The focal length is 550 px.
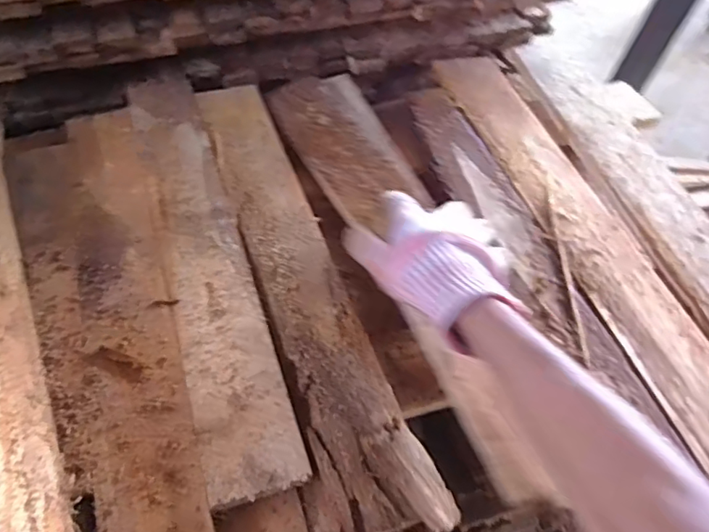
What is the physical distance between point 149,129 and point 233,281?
233mm

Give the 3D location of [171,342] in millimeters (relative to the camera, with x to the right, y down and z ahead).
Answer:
(-146, 61, 421)

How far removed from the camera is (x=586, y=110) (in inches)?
26.31

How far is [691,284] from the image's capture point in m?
0.518

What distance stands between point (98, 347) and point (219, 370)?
0.098 metres

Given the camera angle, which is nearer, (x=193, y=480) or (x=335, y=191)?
(x=193, y=480)

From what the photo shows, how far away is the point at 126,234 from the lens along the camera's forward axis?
48.6 cm

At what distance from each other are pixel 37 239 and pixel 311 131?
29.1 cm

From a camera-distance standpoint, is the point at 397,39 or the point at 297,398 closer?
the point at 297,398

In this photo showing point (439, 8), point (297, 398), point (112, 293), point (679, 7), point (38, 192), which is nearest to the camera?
point (297, 398)

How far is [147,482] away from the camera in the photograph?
1.153 feet

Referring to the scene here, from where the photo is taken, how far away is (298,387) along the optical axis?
408mm

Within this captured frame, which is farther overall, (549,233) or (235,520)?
(549,233)

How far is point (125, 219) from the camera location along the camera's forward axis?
49.7cm

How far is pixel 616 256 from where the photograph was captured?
530 millimetres

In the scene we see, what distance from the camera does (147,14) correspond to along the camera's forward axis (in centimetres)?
61.9

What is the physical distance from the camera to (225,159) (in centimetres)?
56.0

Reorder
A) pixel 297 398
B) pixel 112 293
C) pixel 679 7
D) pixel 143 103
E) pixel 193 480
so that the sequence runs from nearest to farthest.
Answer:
pixel 193 480
pixel 297 398
pixel 112 293
pixel 143 103
pixel 679 7

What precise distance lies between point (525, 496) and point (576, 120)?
44.6 centimetres

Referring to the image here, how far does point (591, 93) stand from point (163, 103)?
496mm

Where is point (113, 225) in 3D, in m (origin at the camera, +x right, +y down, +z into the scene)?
(-0.224, -0.037, 0.492)

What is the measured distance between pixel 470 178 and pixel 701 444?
0.307m

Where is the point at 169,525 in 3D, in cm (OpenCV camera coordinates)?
(-12.0, 16.7, 33.6)
